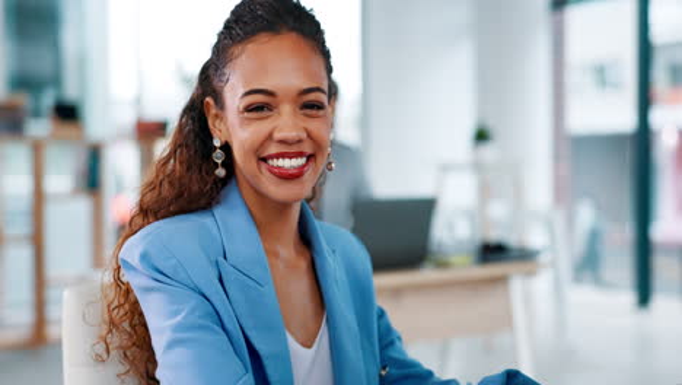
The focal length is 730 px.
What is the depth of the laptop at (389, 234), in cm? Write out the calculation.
Endpoints: (352, 229), (430, 229)
Real size ≈ 19.9 cm
Apparent size = 430 - 352 = 78 px
Depth = focal length · real size / apparent size = 730 · 19.9 / 78 = 186.2 cm
